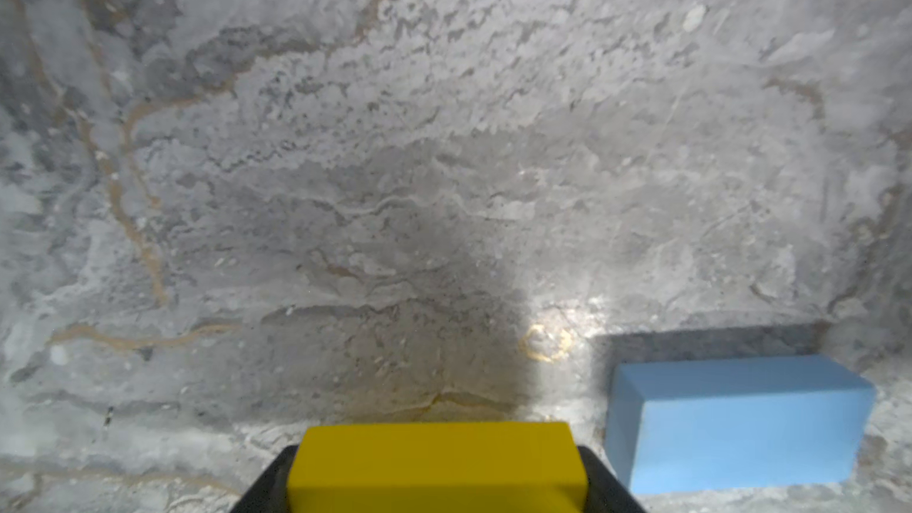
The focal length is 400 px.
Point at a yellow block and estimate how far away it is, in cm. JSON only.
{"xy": [418, 502], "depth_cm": 8.0}
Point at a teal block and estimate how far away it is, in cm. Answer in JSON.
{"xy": [716, 423], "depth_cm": 9.8}
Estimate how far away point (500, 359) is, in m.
0.106
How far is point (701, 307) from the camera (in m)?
0.105
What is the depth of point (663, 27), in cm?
8.5
